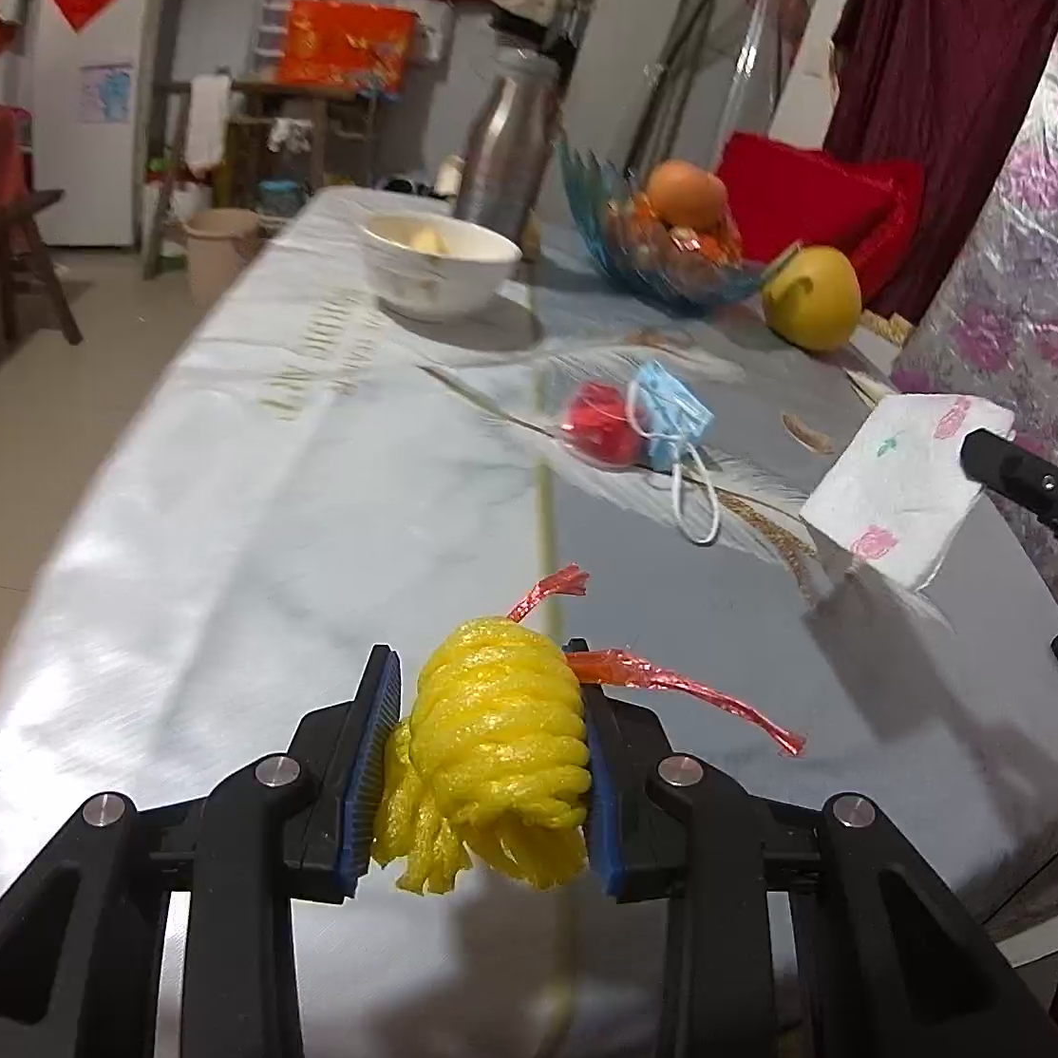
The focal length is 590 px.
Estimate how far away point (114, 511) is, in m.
0.215
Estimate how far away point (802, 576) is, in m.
0.294
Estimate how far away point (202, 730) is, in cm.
16.4
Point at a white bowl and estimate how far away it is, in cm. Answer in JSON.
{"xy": [438, 262], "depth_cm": 34.0}
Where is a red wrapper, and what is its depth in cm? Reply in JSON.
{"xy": [599, 424], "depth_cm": 30.9}
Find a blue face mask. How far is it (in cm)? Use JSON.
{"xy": [670, 419], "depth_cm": 31.8}
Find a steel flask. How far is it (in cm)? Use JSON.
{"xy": [509, 143], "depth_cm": 42.3}
